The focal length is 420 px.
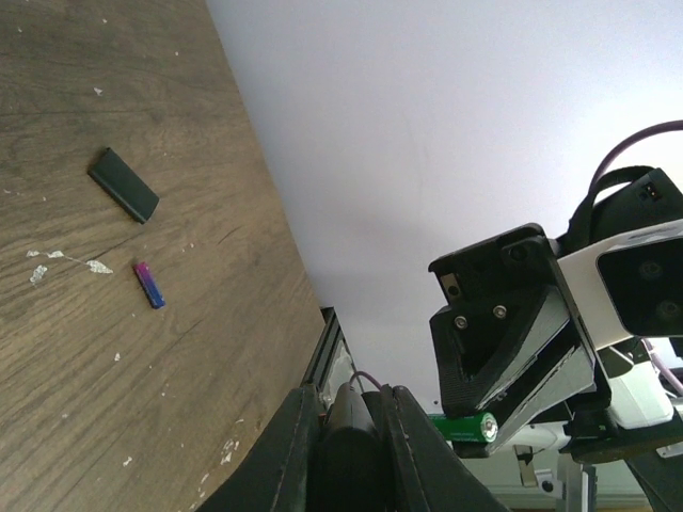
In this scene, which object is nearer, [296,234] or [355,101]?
[355,101]

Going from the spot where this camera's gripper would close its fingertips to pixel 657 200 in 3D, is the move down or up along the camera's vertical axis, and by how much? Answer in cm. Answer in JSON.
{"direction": "up", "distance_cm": 6.9}

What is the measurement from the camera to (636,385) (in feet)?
1.295

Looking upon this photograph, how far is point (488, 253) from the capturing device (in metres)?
0.219

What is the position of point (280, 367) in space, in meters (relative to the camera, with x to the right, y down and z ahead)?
(-0.091, 0.149, 0.578)

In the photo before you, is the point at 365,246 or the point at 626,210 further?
the point at 365,246

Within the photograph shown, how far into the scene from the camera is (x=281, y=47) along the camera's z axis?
0.681m

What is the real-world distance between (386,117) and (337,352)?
0.438 m

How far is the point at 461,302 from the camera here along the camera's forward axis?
221mm

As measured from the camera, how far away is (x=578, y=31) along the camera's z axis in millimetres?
605

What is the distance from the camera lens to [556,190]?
2.272ft

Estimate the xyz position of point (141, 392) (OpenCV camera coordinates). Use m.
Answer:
(-0.166, 0.108, 0.338)

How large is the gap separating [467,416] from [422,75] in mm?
626

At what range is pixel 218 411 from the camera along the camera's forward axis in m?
0.427

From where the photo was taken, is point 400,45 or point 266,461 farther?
point 400,45

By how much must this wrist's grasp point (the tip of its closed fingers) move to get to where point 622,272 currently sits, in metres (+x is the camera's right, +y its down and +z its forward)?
(0.120, -0.029, 0.086)

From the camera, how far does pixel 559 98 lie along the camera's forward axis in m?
0.641

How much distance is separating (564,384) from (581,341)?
0.081ft

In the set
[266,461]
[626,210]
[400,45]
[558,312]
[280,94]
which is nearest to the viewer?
[266,461]

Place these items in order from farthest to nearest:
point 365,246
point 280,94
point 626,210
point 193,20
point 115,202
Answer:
point 365,246, point 280,94, point 193,20, point 115,202, point 626,210

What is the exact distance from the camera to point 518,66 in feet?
2.089

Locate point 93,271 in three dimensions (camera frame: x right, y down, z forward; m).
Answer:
(-0.196, 0.009, 0.322)

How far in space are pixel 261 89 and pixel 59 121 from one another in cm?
43.2

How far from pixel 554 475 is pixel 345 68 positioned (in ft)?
3.096

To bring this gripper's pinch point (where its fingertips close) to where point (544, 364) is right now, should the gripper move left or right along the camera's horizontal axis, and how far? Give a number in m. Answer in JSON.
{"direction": "right", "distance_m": 0.087}

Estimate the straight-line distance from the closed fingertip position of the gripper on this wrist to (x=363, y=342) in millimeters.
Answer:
784

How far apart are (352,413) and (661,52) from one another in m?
0.759
